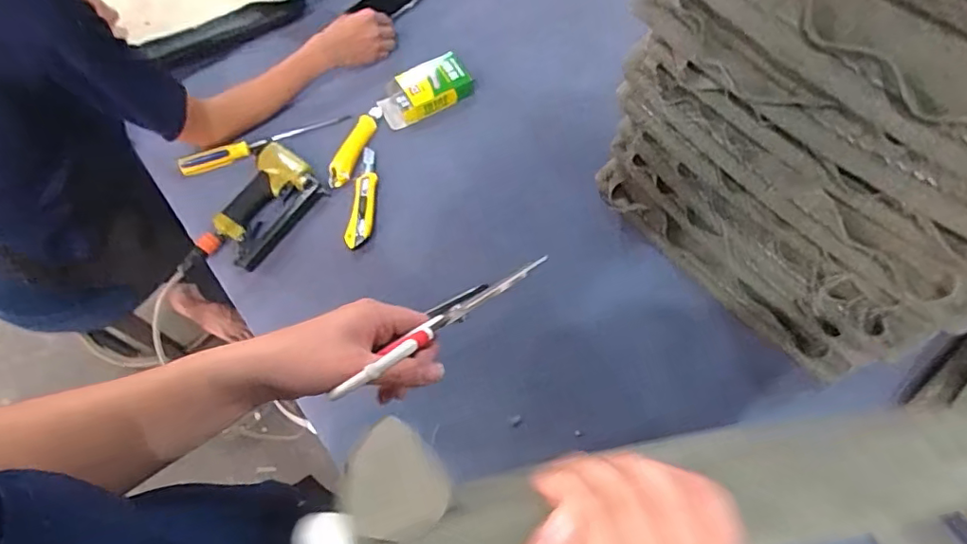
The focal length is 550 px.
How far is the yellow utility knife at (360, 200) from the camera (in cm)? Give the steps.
Edges: (373, 149), (353, 251)
Actual span across the view: about 16.9 cm
Span in pixels = sqrt((373 - 353)^2 + (251 - 149)^2) = 104 px
Depth = focal length * actual span / span in pixels = 550 * 16.9 / 104 = 89.4 cm
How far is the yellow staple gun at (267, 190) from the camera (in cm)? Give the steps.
Edges: (283, 144), (208, 259)
Actual span across the view: about 22.4 cm
Span in pixels = sqrt((283 - 208)^2 + (259 - 144)^2) = 137 px
Depth = focal length * actual span / span in pixels = 550 * 22.4 / 137 = 89.9 cm
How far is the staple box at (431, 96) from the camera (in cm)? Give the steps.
Edges: (379, 113), (468, 71)
Actual span across the view: about 17.3 cm
Span in pixels = sqrt((468 - 379)^2 + (113 - 71)^2) = 98 px
Depth = focal length * actual span / span in pixels = 550 * 17.3 / 98 = 97.1 cm
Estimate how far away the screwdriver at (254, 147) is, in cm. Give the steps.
Edges: (177, 166), (354, 118)
Actual span across the view: about 31.9 cm
Span in pixels = sqrt((354 - 177)^2 + (166 - 118)^2) = 183 px
Depth = focal length * actual span / span in pixels = 550 * 31.9 / 183 = 95.9 cm
